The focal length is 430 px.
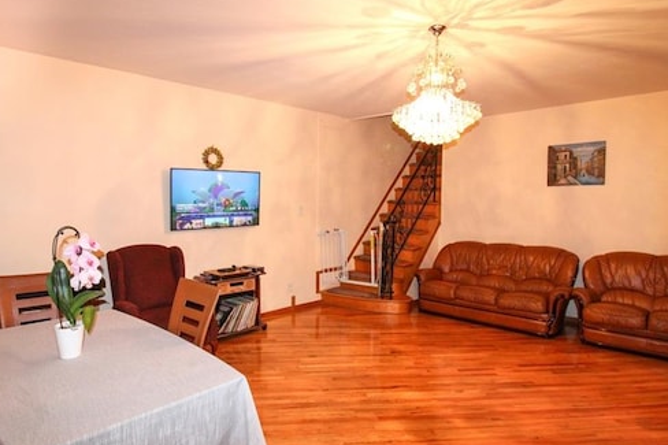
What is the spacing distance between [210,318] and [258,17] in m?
1.91

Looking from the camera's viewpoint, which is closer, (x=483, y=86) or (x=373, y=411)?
(x=373, y=411)

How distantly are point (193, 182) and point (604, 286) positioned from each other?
15.3ft

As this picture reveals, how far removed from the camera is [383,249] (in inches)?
236

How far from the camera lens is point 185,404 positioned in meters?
1.44

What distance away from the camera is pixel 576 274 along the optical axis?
5.27 m

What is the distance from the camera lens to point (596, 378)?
378cm

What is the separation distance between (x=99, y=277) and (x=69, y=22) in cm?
201

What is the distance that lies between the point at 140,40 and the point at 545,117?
4.93 m

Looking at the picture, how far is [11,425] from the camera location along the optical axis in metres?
1.23

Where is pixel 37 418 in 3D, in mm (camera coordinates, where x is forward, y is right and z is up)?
(1272, -945, -624)

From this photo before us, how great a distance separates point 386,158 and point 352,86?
303 centimetres

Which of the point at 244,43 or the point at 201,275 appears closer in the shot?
the point at 244,43

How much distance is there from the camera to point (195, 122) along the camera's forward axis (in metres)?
4.53

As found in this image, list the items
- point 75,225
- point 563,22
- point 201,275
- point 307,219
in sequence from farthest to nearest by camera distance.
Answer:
point 307,219 → point 201,275 → point 75,225 → point 563,22

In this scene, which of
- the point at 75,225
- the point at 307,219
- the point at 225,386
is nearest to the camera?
the point at 225,386

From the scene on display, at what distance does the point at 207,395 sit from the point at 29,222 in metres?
2.85

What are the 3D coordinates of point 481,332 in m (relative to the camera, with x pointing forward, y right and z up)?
(5.03, 1.70, -1.28)

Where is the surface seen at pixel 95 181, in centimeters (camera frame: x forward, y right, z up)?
(377, -219, 37)

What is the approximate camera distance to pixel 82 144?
12.1ft

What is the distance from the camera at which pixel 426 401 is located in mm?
3201

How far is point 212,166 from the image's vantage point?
4658 mm

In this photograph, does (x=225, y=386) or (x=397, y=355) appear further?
(x=397, y=355)
